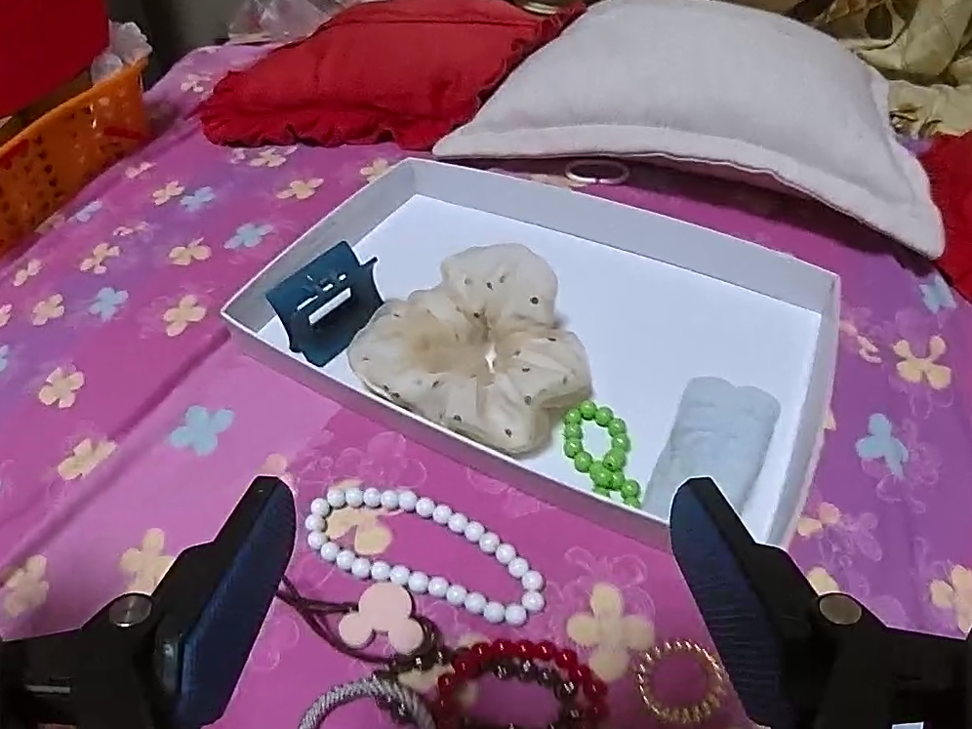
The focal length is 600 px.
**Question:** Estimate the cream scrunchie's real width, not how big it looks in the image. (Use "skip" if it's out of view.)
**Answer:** Approx. 110 mm

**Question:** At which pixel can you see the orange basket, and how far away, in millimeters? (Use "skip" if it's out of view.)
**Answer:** 29,176, 489 mm

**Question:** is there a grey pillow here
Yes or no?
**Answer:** Yes

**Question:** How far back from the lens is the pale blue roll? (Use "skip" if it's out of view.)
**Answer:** Approx. 257 mm

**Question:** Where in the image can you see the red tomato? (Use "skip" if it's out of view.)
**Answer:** skip

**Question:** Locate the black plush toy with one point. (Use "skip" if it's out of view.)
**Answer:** skip

